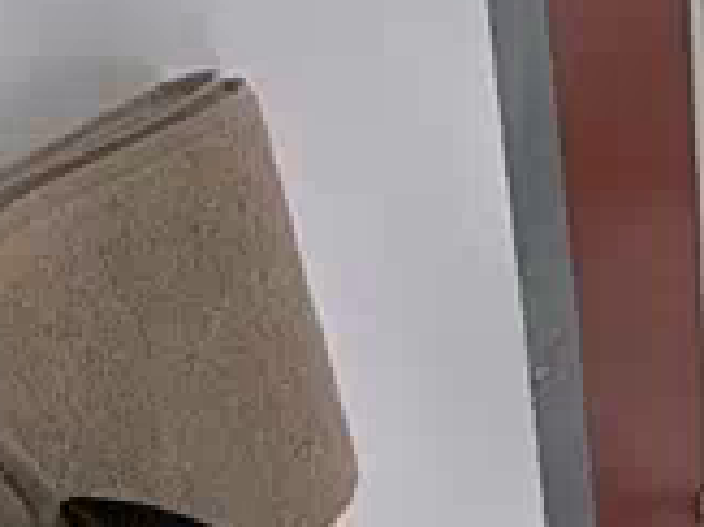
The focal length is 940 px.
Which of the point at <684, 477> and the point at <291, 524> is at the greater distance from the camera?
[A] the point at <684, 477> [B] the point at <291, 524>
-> A
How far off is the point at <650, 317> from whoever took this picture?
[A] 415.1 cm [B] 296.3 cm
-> B
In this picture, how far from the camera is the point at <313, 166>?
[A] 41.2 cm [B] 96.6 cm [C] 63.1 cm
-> A
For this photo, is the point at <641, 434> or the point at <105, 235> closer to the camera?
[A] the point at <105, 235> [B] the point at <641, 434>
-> A
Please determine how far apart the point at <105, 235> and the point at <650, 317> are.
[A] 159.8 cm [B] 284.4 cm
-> B
